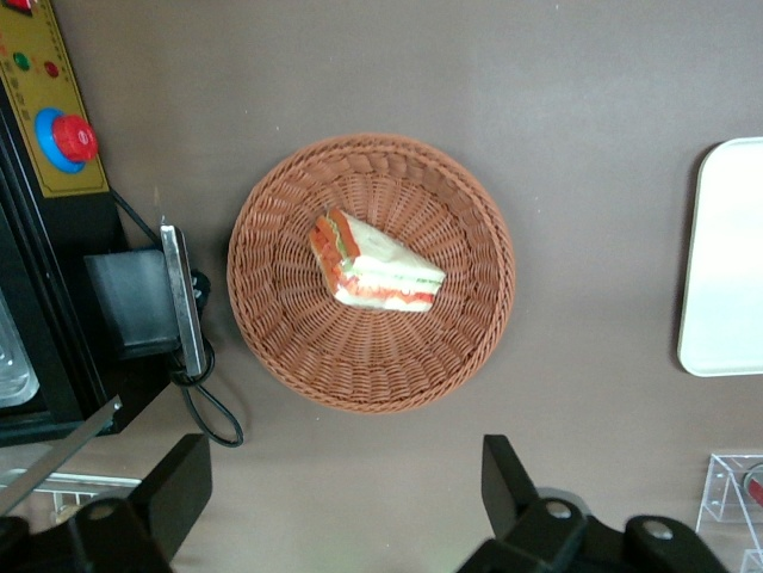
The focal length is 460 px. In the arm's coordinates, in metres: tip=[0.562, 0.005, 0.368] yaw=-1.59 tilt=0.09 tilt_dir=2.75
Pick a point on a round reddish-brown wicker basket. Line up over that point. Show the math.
Round reddish-brown wicker basket: at (286, 358)
Going straight down, the gripper lands at: (378, 280)
Gap right in the picture ≈ -0.108 m
Gap up in the picture ≈ -0.108 m
Picture right, in the arm's axes = (cos(yaw), sin(yaw)) = (cos(-1.59), sin(-1.59)) = (-0.019, -1.000)
Picture up, in the arm's axes = (-sin(yaw), cos(yaw)) = (1.000, -0.019)
Move = gap right × picture right + gap up × picture up = -0.108 × (-0.019, -1.000) + (-0.108) × (1.000, -0.019) = (-0.106, 0.110) m
Target = tip + move = (0.562, 0.005) + (-0.106, 0.110) = (0.456, 0.115) m
Length of the move = √((-0.106)² + 0.110²) = 0.153 m
Lined up to begin with (within 0.02 m)? 0.153 ≥ 0.02, so no
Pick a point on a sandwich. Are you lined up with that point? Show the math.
Sandwich: at (376, 269)
Going straight down, the gripper lands at: (378, 280)
Gap right in the picture ≈ -0.002 m
Gap up in the picture ≈ 0.012 m
Picture right, in the arm's axes = (cos(yaw), sin(yaw)) = (cos(-1.59), sin(-1.59)) = (-0.019, -1.000)
Picture up, in the arm's axes = (-sin(yaw), cos(yaw)) = (1.000, -0.019)
Move = gap right × picture right + gap up × picture up = -0.002 × (-0.019, -1.000) + 0.012 × (1.000, -0.019) = (0.012, 0.002) m
Target = tip + move = (0.562, 0.005) + (0.012, 0.002) = (0.574, 0.007) m
Length of the move = √(0.012² + 0.002²) = 0.012 m
Lined up (within 0.02 m)? 0.012 < 0.02, so yes
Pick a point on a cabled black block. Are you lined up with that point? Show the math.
Cabled black block: at (137, 305)
Going straight down, the gripper lands at: (378, 280)
Gap right in the picture ≈ -0.251 m
Gap up in the picture ≈ -0.036 m
Picture right, in the arm's axes = (cos(yaw), sin(yaw)) = (cos(-1.59), sin(-1.59)) = (-0.019, -1.000)
Picture up, in the arm's axes = (-sin(yaw), cos(yaw)) = (1.000, -0.019)
Move = gap right × picture right + gap up × picture up = -0.251 × (-0.019, -1.000) + (-0.036) × (1.000, -0.019) = (-0.031, 0.252) m
Target = tip + move = (0.562, 0.005) + (-0.031, 0.252) = (0.531, 0.257) m
Length of the move = √((-0.031)² + 0.252²) = 0.254 m
Lined up (within 0.02 m)? 0.254 ≥ 0.02, so no
